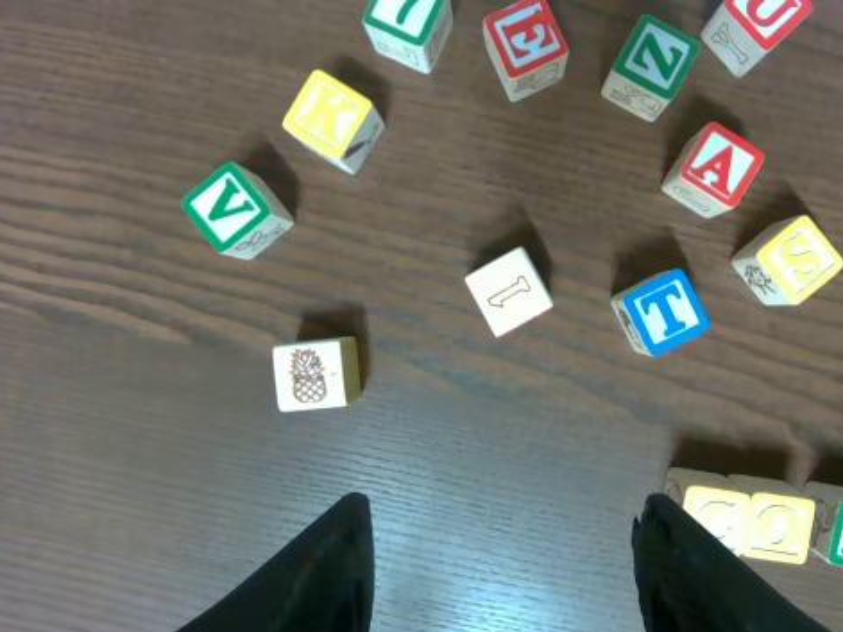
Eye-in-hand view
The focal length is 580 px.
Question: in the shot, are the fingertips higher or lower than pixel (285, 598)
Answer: higher

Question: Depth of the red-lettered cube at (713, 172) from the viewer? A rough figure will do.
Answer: approximately 26 centimeters

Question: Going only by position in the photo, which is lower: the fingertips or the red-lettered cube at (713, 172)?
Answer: the fingertips

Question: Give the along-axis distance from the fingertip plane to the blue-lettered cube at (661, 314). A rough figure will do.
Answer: approximately 16 centimeters

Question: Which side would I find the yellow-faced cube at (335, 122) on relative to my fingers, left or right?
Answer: left

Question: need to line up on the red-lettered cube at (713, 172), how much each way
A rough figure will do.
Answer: right: 9 centimeters / up: 2 centimeters

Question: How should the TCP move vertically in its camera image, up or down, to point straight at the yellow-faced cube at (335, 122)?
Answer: up

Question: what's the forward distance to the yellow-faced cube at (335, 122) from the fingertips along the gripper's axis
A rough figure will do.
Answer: approximately 20 centimeters

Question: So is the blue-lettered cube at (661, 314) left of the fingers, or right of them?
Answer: right

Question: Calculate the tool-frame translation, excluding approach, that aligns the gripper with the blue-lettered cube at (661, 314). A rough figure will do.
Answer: right: 7 centimeters / down: 4 centimeters

